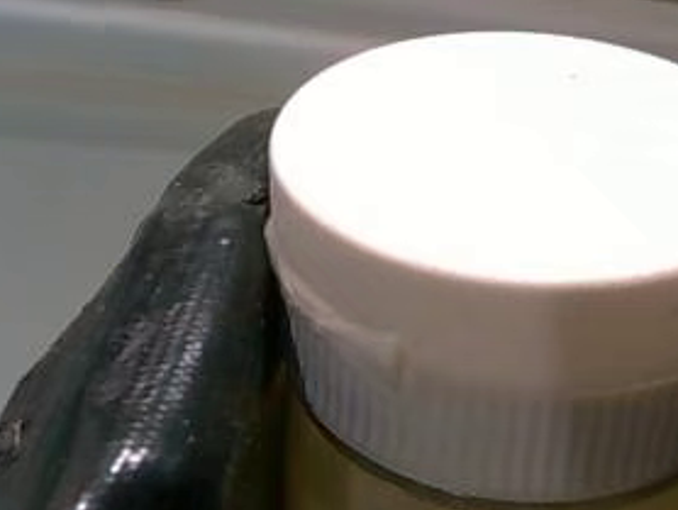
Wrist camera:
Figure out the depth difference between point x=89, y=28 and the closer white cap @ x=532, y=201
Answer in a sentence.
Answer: The gap is 2.7 inches.
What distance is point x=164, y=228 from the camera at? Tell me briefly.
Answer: About 2.9 inches from the camera.
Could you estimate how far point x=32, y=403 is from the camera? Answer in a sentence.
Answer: Its depth is about 2.6 inches.
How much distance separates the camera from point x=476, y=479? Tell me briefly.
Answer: 2.6 inches.
